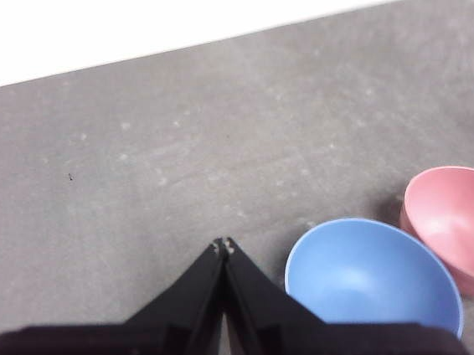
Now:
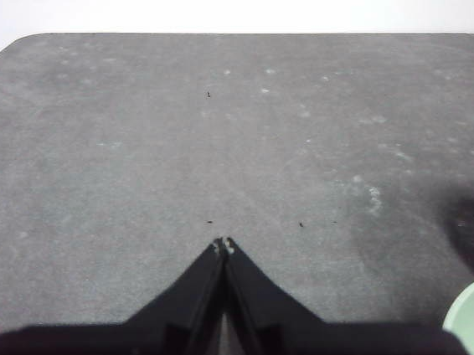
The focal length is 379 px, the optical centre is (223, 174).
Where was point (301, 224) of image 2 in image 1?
hidden
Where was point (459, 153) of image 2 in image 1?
[282, 197]
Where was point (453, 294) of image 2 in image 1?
out of view
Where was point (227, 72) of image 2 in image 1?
[83, 136]
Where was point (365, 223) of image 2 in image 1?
hidden
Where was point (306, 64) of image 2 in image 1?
[157, 105]
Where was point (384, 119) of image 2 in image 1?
[227, 169]
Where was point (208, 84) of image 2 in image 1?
[68, 159]
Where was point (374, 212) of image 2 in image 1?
hidden
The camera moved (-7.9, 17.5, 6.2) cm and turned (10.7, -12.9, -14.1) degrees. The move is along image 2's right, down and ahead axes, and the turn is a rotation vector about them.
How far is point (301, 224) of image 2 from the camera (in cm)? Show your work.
Match in image 1: hidden, so can't triangulate
Depth ≈ 30.6 cm
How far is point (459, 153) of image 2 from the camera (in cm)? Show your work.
Match in image 1: (282, 197)
Lens distortion: small
With the camera's turn undone = (282, 197) rotated by (-10.7, 12.9, 14.1) degrees = (360, 300)
Shift in y = 300 - 153 = 147 px
Pixels from centre = 300 - 174 = 126 px
Depth = (focal length · move down - pixels from centre · move ahead) / shift = (379 · 17.5 - 126 · 6.2) / 147 = (6632.5 - 781.2) / 147 = 5851.3 / 147 = 39.8 cm
